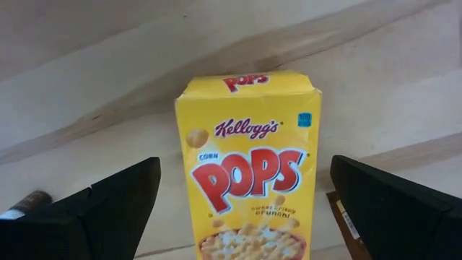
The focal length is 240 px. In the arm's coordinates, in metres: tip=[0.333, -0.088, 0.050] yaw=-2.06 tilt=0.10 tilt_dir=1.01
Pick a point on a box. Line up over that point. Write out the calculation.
Box: at (248, 159)
Going straight down, the gripper lands at: (252, 151)
Offset right in the picture ≈ -0.002 m
Offset up in the picture ≈ -0.005 m
Picture right, in the arm's axes = (cos(yaw), sin(yaw)) = (cos(-2.06), sin(-2.06)) = (-0.470, -0.883)
Picture up, in the arm's axes = (-sin(yaw), cos(yaw)) = (0.883, -0.470)
Move = offset right × picture right + offset up × picture up = -0.002 × (-0.470, -0.883) + (-0.005) × (0.883, -0.470) = (-0.003, 0.004) m
Goal = tip + move = (0.333, -0.088) + (-0.003, 0.004) = (0.330, -0.084) m
Distance to move = √((-0.003)² + 0.004²) = 0.005 m
Lined up to begin with (within 0.02 m)? 0.005 < 0.02, so yes
